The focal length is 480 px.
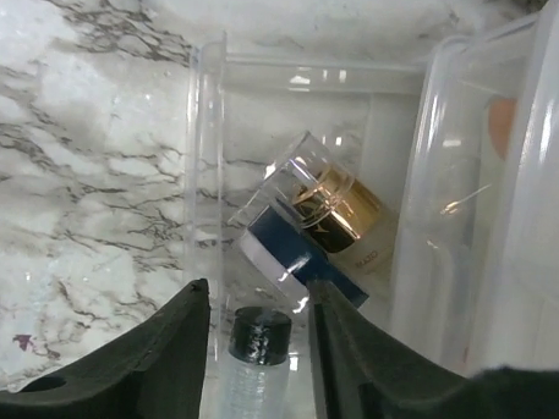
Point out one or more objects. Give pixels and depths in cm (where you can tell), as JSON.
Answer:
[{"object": "dark blue round jar", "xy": [279, 248], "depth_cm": 20.3}, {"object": "small clear bottle", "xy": [250, 409]}, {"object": "tiered plastic organizer", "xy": [206, 116], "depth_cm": 24.7}]

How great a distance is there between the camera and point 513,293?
0.13 meters

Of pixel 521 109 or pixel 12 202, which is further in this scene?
pixel 12 202

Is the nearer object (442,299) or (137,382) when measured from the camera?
(137,382)

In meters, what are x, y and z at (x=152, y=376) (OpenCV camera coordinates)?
(-0.022, 0.029, 0.081)

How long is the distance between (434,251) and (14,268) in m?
0.20

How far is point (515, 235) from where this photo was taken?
12.6 centimetres

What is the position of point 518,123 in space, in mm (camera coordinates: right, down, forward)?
(64, -23, 128)

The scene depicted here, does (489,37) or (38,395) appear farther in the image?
(489,37)

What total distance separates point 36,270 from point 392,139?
0.20 metres

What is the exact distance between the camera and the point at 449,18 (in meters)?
0.26

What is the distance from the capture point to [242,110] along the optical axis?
0.25m

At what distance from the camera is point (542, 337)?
0.13 meters

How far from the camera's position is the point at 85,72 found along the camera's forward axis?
23.5 cm

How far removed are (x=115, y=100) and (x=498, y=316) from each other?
197 millimetres

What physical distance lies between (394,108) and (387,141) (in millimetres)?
18

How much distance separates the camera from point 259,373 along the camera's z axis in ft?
0.75

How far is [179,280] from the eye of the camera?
0.26 meters
